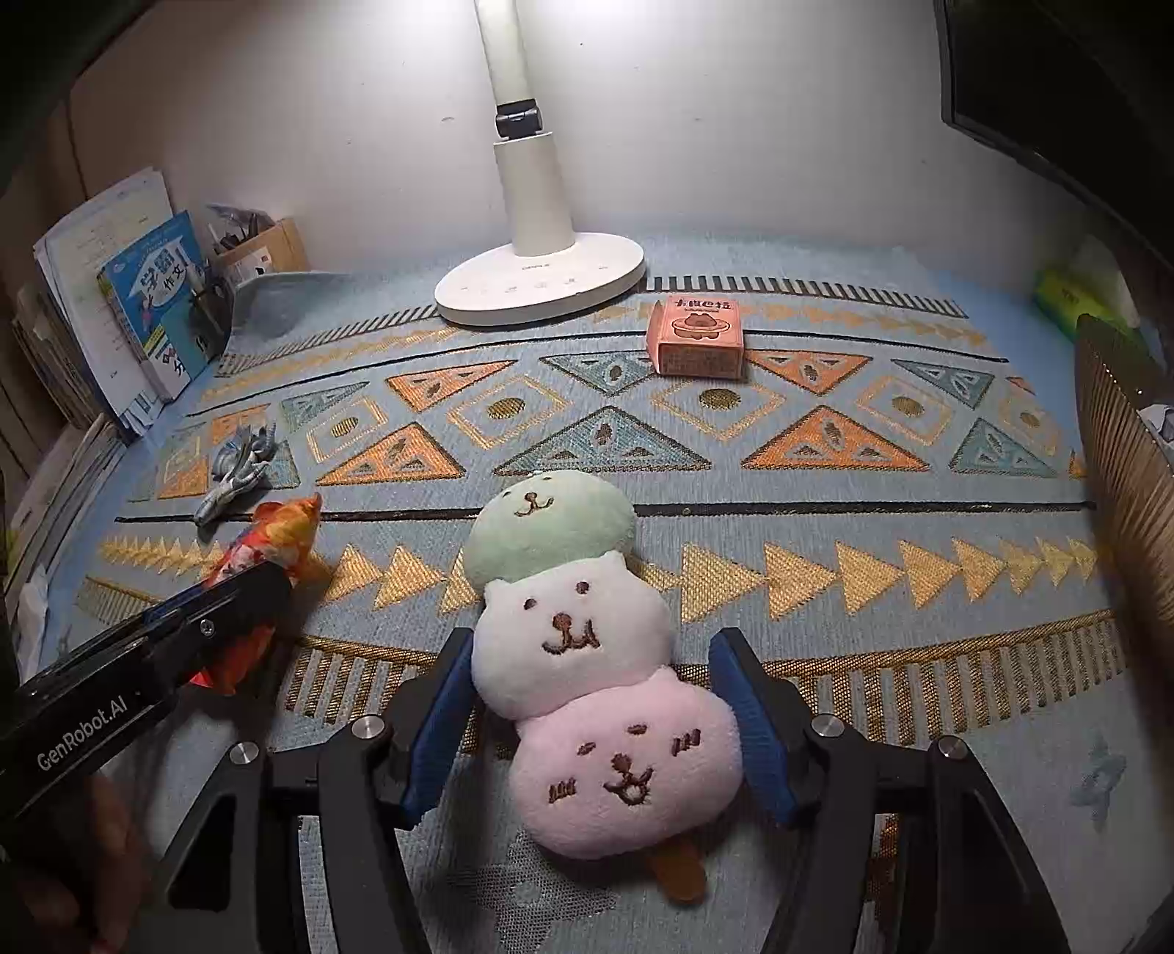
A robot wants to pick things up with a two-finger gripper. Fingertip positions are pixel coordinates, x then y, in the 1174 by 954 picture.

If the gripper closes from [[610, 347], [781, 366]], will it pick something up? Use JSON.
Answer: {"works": true}

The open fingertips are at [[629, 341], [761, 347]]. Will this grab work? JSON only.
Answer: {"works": true}

